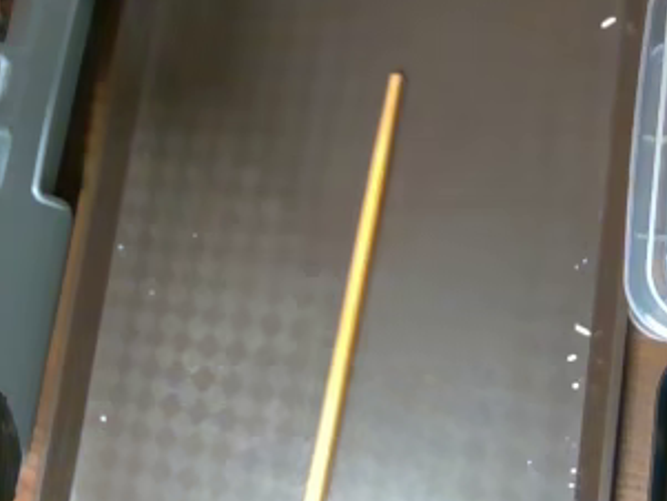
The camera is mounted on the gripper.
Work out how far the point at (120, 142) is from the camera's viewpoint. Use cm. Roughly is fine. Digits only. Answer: 43
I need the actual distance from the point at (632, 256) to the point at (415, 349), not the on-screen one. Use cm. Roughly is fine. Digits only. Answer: 11
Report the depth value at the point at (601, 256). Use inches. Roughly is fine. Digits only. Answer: 13
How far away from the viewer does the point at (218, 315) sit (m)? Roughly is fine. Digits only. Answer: 0.40
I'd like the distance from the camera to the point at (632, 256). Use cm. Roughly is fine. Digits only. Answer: 32
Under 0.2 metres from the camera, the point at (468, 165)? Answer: No.
